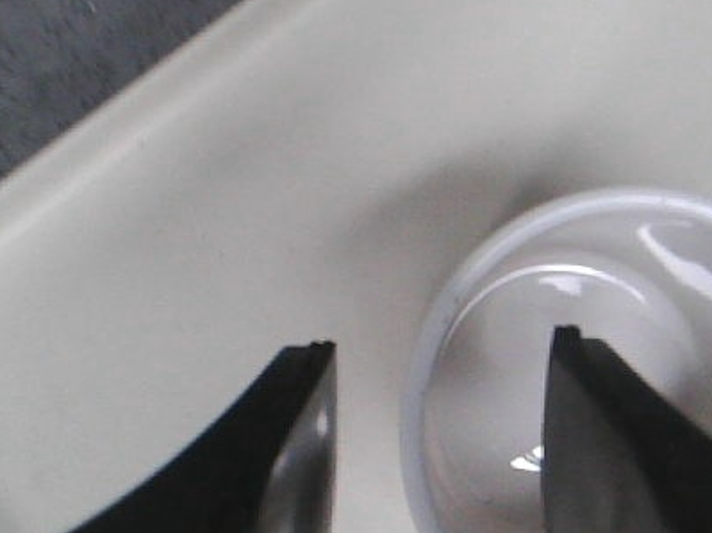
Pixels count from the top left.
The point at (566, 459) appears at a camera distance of 11 centimetres.
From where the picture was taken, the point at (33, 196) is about 26 centimetres away.
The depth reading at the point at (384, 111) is 26 centimetres.
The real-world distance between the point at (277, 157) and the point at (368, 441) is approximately 9 centimetres.
